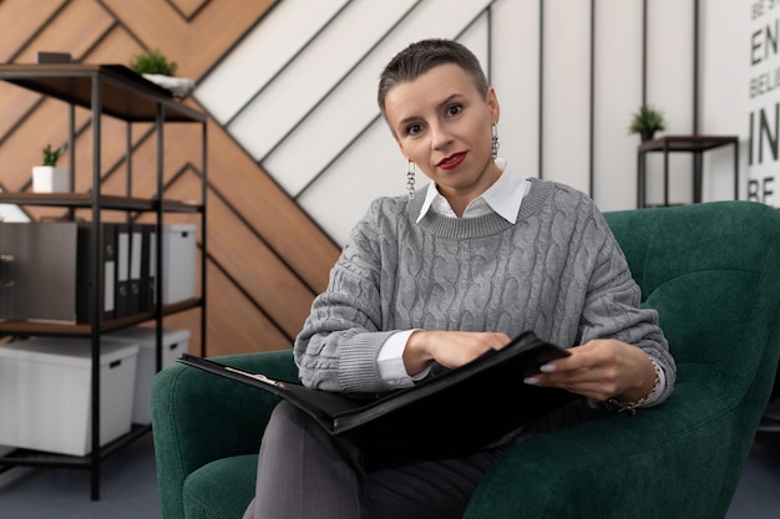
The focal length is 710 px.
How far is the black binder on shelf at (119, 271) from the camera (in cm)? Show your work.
Edge pixels: (126, 225), (125, 313)
Physical size ≈ 28.6 cm
Size in the image = √((126 - 125)² + (313 - 225)²) = 88 px
Depth = focal length · physical size / size in the image = 710 · 28.6 / 88 = 230.8 cm
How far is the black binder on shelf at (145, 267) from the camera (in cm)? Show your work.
Edge pixels: (146, 225), (146, 310)
Physical size ≈ 29.9 cm
Size in the image = 310 - 225 = 85 px
Depth = focal length · physical size / size in the image = 710 · 29.9 / 85 = 249.8 cm
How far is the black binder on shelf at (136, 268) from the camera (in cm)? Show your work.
Edge pixels: (132, 223), (131, 313)
Physical size ≈ 30.3 cm
Size in the image = √((132 - 131)² + (313 - 223)²) = 90 px
Depth = focal length · physical size / size in the image = 710 · 30.3 / 90 = 239.0 cm
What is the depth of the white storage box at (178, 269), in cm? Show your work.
Edge pixels: (180, 223), (180, 301)
Physical size ≈ 29.6 cm
Size in the image = 301 - 223 = 78 px
Depth = focal length · physical size / size in the image = 710 · 29.6 / 78 = 269.4 cm
